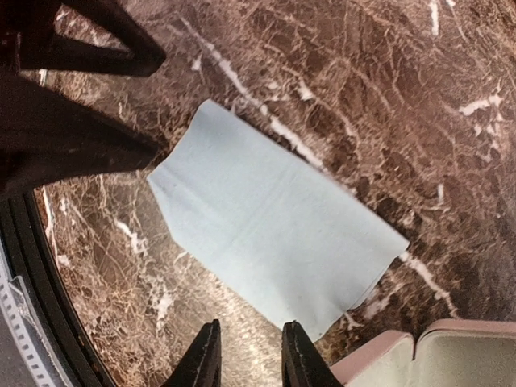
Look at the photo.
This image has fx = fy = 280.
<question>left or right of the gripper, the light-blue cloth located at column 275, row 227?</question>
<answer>Hmm, right.</answer>
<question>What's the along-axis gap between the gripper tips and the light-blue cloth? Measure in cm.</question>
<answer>The light-blue cloth is 6.1cm ahead.</answer>
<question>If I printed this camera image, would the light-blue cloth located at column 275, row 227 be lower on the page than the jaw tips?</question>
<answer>No.</answer>
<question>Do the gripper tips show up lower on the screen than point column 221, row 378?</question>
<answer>No.</answer>
